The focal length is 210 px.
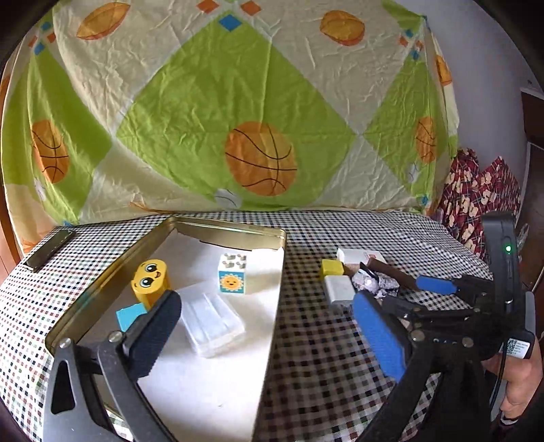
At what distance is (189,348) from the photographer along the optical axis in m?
0.169

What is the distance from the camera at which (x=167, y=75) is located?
0.275 m

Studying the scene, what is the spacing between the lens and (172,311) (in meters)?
0.094

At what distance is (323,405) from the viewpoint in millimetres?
129

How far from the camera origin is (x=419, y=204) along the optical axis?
0.571 m

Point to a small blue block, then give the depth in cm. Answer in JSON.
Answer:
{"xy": [130, 315], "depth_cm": 15.6}

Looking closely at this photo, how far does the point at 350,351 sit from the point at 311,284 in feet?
0.379

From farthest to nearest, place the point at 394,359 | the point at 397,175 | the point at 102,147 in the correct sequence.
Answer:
the point at 397,175 > the point at 102,147 > the point at 394,359

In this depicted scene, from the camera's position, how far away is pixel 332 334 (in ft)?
0.665

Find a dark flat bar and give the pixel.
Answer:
(51,250)

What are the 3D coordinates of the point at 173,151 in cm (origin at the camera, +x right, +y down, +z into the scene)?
(-18.1, -16.0, 35.9)

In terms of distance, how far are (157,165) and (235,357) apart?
0.379 metres

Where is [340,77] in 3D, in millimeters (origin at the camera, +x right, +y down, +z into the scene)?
(171, -355, 353)

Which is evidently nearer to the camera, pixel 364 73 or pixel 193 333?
pixel 193 333

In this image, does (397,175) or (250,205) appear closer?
(250,205)

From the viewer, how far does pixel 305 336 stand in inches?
7.88

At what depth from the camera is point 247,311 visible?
8.73 inches

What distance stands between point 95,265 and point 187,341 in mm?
232

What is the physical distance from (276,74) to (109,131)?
361 millimetres

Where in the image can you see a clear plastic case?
(212, 322)
